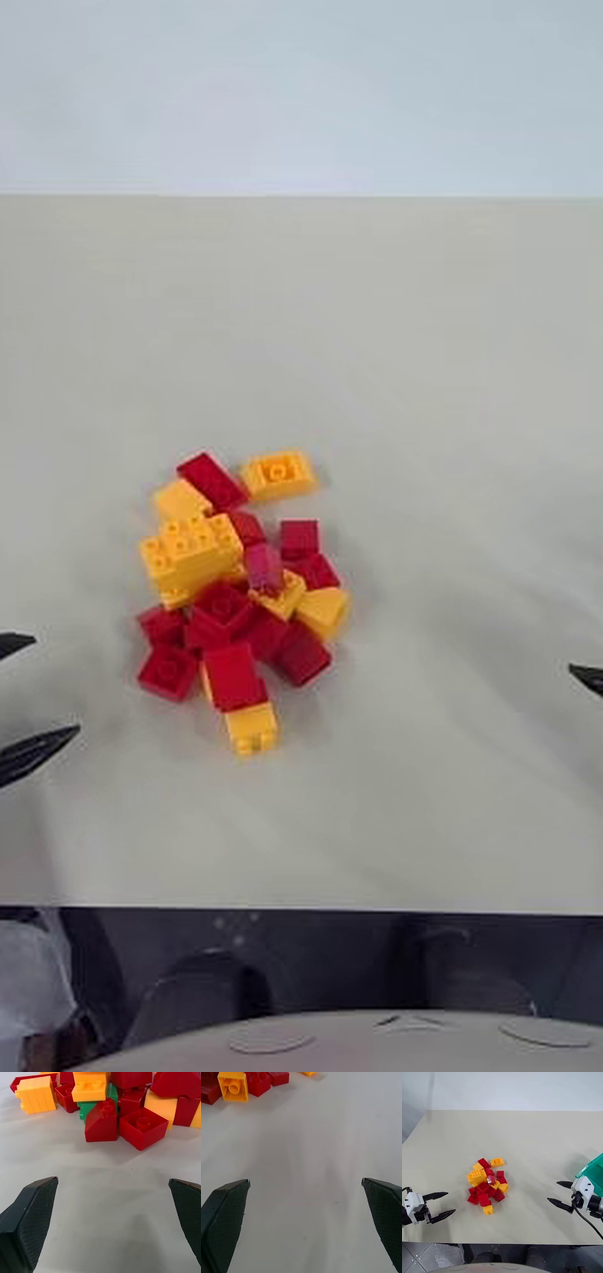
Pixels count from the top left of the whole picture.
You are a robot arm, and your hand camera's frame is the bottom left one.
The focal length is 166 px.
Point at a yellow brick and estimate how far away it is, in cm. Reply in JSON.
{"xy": [90, 1086], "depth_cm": 16.4}
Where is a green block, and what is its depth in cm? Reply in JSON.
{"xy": [87, 1109], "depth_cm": 17.7}
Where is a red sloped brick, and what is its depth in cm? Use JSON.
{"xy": [101, 1122], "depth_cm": 15.7}
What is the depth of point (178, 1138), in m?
0.166
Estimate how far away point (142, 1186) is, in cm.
13.3
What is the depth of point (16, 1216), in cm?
6.0
